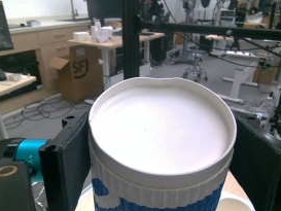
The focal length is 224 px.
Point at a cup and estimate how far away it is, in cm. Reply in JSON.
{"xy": [161, 170], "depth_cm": 7.5}
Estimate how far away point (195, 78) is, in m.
3.391
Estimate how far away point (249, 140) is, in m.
0.087
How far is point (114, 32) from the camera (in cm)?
240.7
